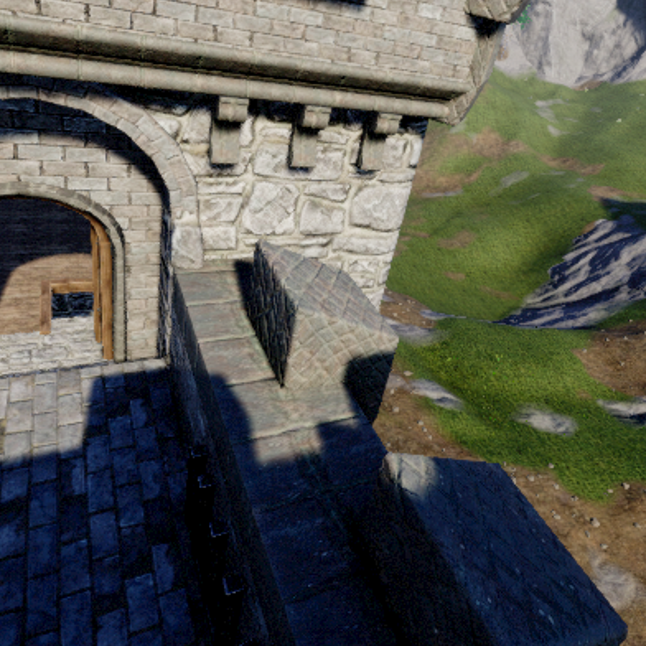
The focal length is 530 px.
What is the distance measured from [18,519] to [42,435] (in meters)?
1.07

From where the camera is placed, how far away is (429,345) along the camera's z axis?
30128 mm

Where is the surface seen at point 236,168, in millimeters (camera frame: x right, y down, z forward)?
(-1055, -1948, 6502)

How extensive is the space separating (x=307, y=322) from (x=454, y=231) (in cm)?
4762

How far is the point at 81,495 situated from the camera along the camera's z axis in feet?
20.1

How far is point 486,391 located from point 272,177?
2249 cm

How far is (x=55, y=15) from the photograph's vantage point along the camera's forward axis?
4.53 meters

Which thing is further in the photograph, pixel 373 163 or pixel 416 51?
pixel 373 163

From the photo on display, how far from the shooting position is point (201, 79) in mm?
5344

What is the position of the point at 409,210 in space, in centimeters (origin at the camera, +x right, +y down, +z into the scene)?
(939, -1224, 5466)

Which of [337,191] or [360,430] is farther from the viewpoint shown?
[337,191]

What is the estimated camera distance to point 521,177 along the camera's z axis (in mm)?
57699

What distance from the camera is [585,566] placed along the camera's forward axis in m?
18.0

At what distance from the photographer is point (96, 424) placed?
6.90 meters

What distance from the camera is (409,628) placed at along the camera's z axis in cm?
352

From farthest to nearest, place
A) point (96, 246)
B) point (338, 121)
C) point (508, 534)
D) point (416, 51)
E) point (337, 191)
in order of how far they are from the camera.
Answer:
1. point (96, 246)
2. point (337, 191)
3. point (338, 121)
4. point (416, 51)
5. point (508, 534)

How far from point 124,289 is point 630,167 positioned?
63948 mm

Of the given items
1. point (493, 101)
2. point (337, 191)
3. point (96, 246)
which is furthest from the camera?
point (493, 101)

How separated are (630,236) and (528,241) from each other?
9272 millimetres

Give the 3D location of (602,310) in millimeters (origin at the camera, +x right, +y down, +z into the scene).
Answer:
(19280, -942, 34831)

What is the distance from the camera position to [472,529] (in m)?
3.36

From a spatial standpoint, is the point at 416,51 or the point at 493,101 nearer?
the point at 416,51

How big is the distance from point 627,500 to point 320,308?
20246mm
